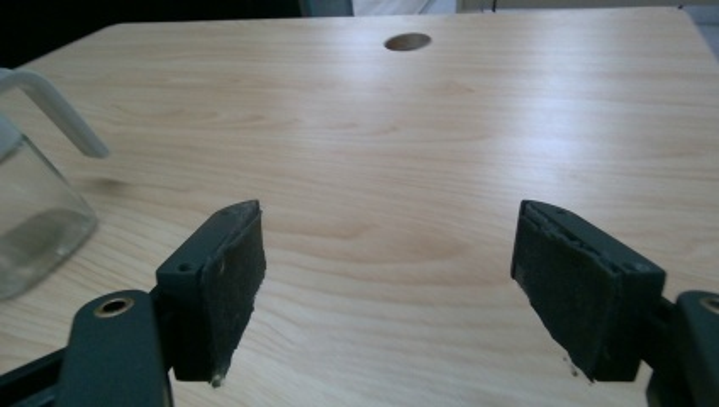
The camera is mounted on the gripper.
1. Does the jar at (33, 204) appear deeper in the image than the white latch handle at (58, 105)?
no
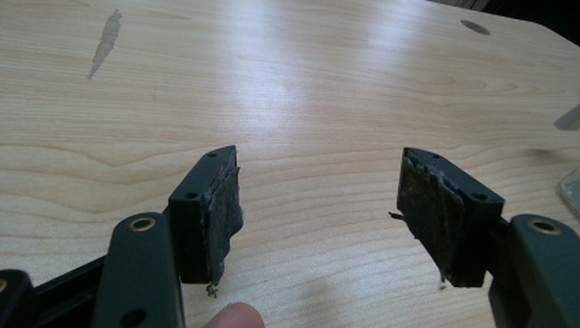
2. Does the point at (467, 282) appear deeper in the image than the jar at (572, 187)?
no
